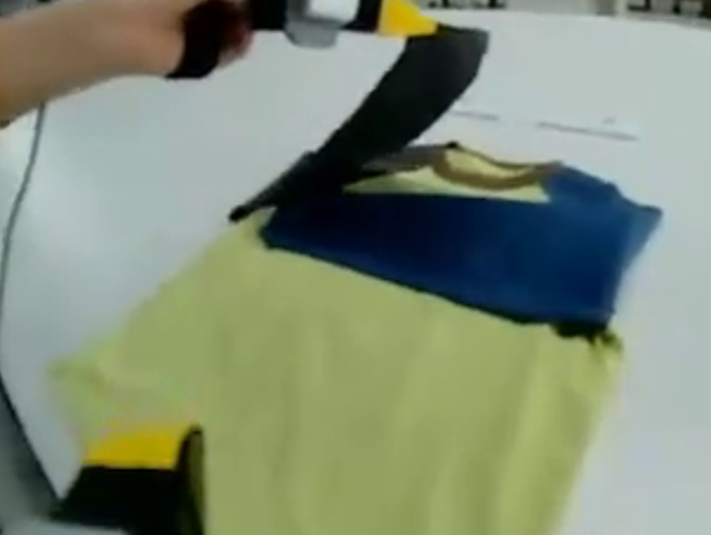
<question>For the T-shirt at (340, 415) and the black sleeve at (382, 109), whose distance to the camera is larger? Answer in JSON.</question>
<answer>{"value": "black sleeve"}</answer>
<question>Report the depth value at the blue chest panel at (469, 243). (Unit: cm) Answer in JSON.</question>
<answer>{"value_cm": 36.4}</answer>
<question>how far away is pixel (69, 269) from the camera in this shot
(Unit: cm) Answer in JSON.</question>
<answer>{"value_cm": 49.3}</answer>
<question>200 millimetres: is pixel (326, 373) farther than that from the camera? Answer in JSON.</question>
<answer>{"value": true}</answer>
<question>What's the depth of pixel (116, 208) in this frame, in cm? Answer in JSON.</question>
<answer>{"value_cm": 57.5}</answer>
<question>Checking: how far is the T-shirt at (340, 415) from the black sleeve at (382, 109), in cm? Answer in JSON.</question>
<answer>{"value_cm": 19.8}</answer>
